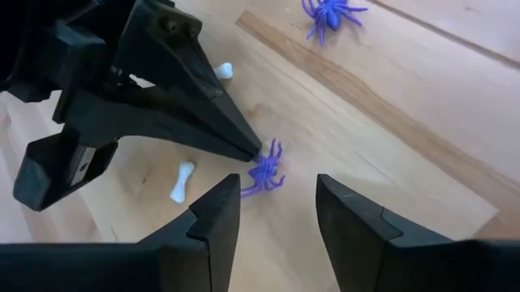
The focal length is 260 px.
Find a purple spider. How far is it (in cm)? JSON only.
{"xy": [264, 172], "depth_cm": 13.7}
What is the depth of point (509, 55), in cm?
9.6
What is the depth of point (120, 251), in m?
0.034
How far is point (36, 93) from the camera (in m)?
0.111
